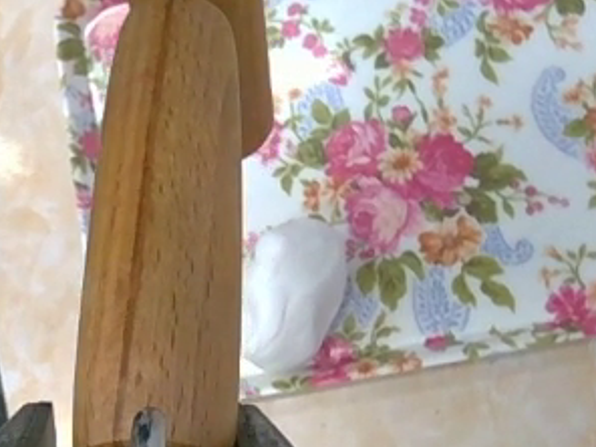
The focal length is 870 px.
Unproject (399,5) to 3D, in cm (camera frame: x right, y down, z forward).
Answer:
(4.3, -9.6, 40.9)

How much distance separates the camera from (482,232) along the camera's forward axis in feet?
1.25

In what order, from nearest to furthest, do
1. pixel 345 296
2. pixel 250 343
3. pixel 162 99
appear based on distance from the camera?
pixel 162 99
pixel 250 343
pixel 345 296

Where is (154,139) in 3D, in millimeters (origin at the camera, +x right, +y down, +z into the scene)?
(-23, -13, 140)

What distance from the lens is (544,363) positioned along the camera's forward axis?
368 millimetres

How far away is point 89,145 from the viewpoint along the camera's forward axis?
416 mm

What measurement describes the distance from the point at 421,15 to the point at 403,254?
108 millimetres

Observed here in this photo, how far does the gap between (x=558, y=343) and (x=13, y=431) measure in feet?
0.92

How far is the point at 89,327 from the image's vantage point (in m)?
0.12

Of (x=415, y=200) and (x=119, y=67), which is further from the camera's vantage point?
(x=415, y=200)

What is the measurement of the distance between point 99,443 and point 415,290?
0.28 metres

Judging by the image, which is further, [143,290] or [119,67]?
[119,67]

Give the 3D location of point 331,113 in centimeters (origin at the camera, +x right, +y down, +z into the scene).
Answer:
(1.3, -4.8, 40.3)

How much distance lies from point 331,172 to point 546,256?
3.80 inches

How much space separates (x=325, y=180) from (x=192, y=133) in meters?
0.26

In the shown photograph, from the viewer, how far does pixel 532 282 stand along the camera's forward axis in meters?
0.37

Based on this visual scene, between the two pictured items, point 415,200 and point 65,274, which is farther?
point 65,274

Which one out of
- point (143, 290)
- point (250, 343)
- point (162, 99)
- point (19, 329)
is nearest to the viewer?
point (143, 290)

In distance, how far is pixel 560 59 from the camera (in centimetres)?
39.1

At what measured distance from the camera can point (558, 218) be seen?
0.38 m

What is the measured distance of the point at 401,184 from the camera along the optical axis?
39.0cm

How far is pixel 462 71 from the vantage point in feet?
1.30

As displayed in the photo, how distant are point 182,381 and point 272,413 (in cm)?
27.1
